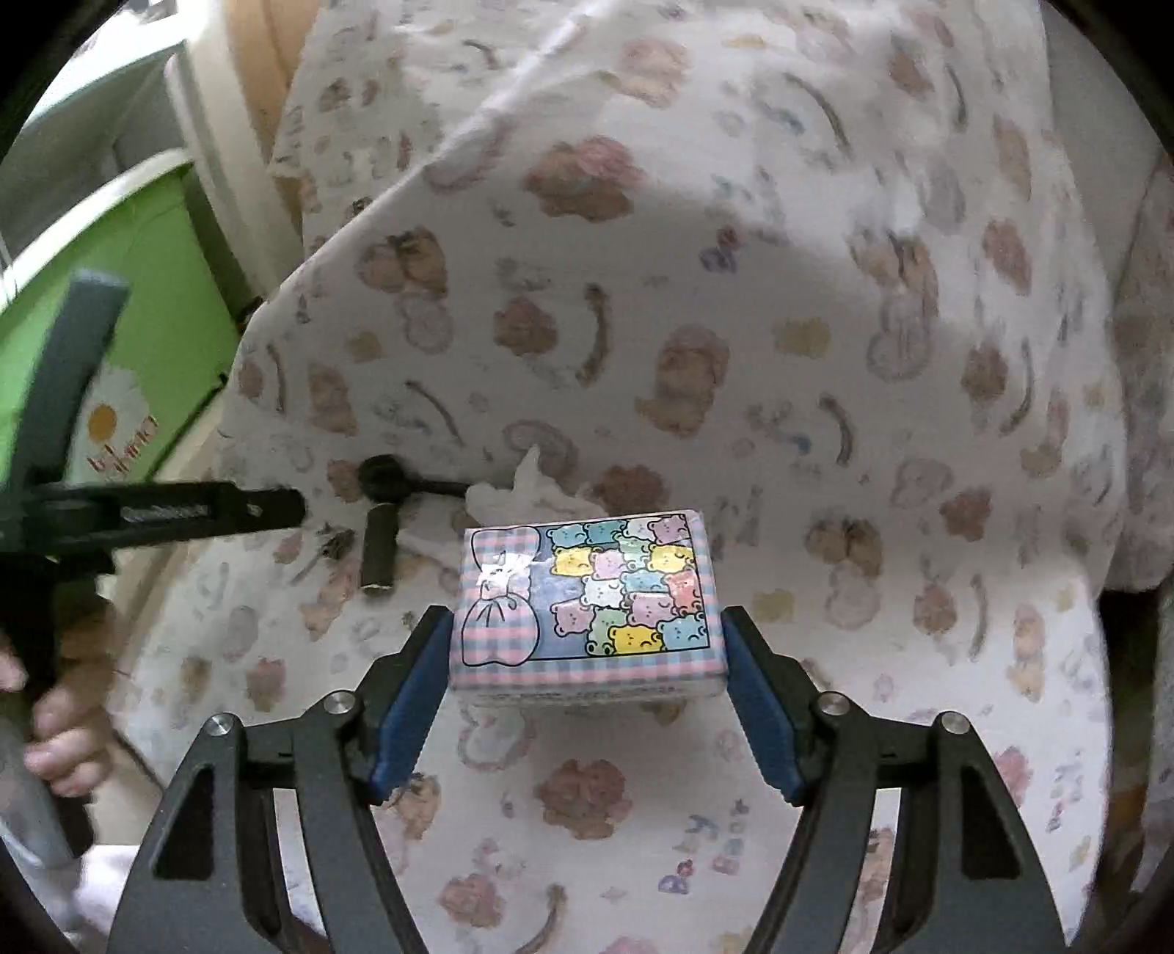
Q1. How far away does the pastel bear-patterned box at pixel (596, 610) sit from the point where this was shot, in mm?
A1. About 113 mm.

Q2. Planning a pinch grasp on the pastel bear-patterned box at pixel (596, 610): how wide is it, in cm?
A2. About 6.9 cm.

